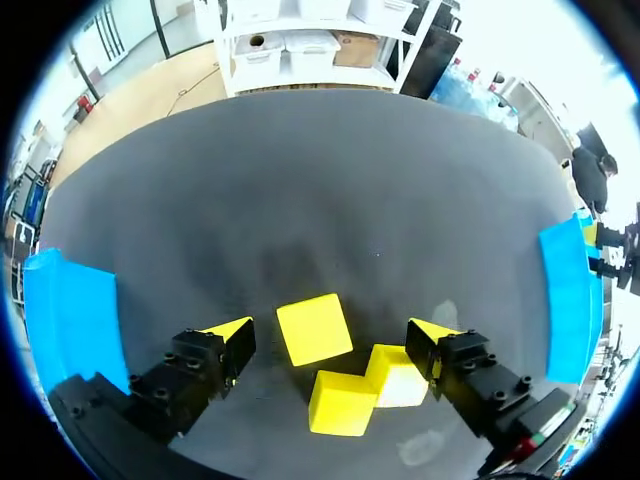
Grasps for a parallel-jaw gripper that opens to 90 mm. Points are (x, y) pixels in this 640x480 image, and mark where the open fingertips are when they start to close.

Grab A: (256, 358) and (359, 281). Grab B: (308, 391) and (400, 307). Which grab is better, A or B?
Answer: A

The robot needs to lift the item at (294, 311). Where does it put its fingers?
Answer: [[268, 337], [355, 312]]

